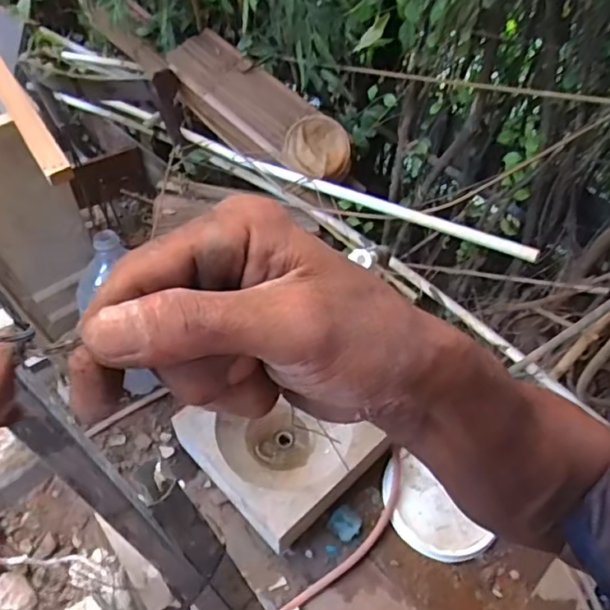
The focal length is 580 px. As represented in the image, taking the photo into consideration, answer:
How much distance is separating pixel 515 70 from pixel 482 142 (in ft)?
0.549

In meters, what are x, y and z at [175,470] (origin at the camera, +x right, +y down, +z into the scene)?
(-0.350, 0.448, 1.555)

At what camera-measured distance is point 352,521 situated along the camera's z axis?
1.445 m

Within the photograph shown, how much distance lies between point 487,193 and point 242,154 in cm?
59.6

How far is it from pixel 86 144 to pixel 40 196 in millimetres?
898

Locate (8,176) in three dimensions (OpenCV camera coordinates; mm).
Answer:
(-620, -269, 1204)

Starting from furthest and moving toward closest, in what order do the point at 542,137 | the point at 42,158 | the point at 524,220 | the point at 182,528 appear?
the point at 524,220 → the point at 542,137 → the point at 42,158 → the point at 182,528

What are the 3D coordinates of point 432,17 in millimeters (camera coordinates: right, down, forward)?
(239, -537, 1075)

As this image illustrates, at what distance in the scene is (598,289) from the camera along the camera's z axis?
1107 mm

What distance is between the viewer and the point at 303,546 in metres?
1.424

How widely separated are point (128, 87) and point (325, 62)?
50.4cm

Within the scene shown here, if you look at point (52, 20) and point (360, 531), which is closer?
point (360, 531)

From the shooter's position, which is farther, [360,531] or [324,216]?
[360,531]

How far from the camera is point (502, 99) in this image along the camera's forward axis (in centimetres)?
123.3

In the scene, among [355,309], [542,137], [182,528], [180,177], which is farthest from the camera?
[180,177]

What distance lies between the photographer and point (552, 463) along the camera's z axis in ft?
1.015

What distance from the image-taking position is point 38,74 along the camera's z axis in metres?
1.525

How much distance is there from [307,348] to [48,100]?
5.862ft

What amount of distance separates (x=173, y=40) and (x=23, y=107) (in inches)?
19.25

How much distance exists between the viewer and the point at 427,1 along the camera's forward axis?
3.571 feet

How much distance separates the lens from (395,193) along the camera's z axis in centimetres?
138.5

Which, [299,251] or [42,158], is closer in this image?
[299,251]

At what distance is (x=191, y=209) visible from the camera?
1606mm
